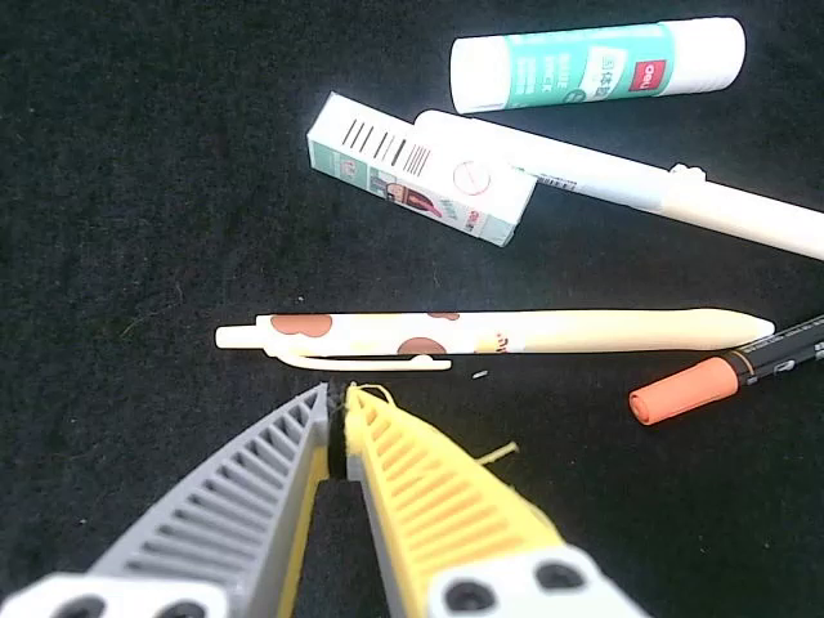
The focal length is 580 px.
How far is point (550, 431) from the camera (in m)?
0.156
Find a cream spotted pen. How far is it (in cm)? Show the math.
Location: (515, 332)
Edge pixels: (216, 344), (766, 336)
Size in the image = √((766 - 216)² + (344 - 336)²) = 550 px
True size ≈ 15.0 cm
Depth = focal length × true size / size in the image = 580 × 15.0 / 550 = 15.8 cm
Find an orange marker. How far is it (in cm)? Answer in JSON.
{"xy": [721, 379], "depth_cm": 15.5}
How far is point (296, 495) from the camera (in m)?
0.103
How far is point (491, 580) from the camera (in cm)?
7.3
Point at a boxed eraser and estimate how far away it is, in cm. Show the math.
Location: (419, 169)
Edge pixels: (314, 124), (522, 212)
Size in the image = √((522 - 314)² + (212 - 124)²) = 226 px
True size ≈ 6.2 cm
Depth = focal length × true size / size in the image = 580 × 6.2 / 226 = 15.9 cm
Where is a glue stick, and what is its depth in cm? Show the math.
Location: (598, 67)
Edge pixels: (451, 77), (745, 52)
Size in the image = √((745 - 451)² + (77 - 52)²) = 295 px
True size ≈ 8.8 cm
Depth = focal length × true size / size in the image = 580 × 8.8 / 295 = 17.3 cm
